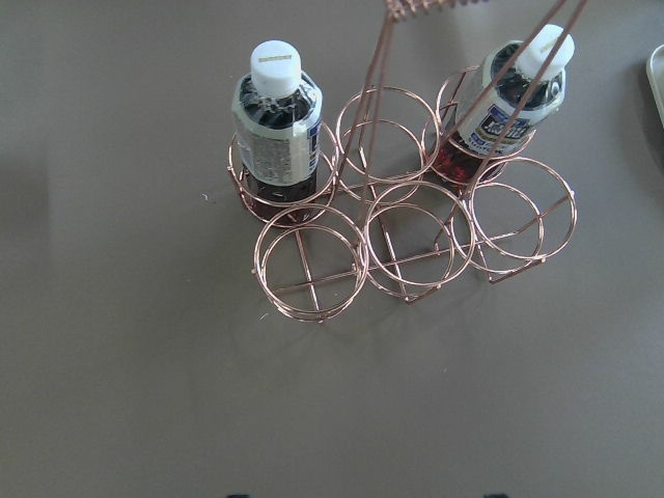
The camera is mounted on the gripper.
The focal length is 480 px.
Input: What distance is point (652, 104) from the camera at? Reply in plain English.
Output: Roughly 54.8 cm.
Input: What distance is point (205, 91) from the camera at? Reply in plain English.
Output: Roughly 52.0 cm.
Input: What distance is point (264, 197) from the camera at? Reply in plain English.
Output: Roughly 41.3 cm.
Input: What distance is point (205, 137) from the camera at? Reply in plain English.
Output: Roughly 50.8 cm.
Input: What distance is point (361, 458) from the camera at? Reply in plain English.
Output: Roughly 44.3 cm.
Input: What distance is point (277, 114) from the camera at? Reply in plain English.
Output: Roughly 31.3 cm.
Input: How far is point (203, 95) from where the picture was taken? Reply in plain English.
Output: Roughly 51.8 cm from the viewpoint.
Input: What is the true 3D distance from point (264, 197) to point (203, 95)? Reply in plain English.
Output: Roughly 17.9 cm in a straight line.
